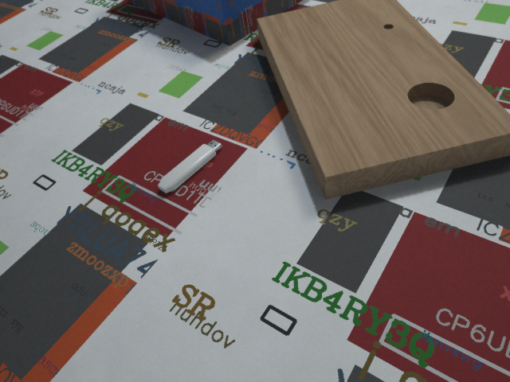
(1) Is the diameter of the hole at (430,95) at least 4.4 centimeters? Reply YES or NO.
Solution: NO
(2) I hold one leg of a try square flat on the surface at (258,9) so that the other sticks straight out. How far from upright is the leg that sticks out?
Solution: roughly 90 degrees
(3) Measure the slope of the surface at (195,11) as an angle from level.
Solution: roughly 90 degrees
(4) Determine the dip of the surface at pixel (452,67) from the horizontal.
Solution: roughly 0 degrees
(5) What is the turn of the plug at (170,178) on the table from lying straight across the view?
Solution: roughly 49 degrees
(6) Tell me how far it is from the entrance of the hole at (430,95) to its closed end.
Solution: roughly 0.9 centimeters
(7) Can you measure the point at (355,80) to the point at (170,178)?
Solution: roughly 13.0 centimeters
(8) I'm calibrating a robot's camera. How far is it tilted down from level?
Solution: roughly 49 degrees
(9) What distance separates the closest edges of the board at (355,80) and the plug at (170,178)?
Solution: roughly 4.9 centimeters
